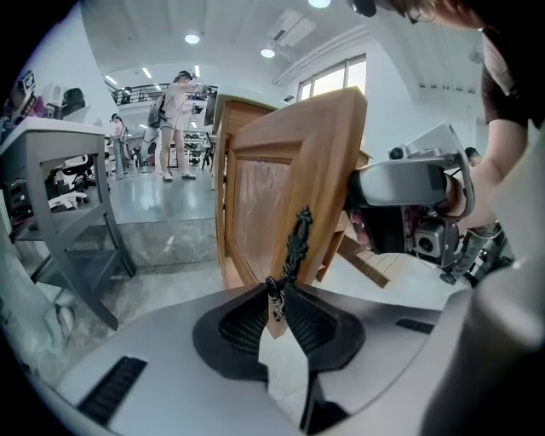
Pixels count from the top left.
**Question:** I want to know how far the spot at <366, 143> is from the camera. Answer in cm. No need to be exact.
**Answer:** 225

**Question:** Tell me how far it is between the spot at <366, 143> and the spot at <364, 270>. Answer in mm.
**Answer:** 2817

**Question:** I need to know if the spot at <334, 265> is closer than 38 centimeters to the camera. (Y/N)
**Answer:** N.

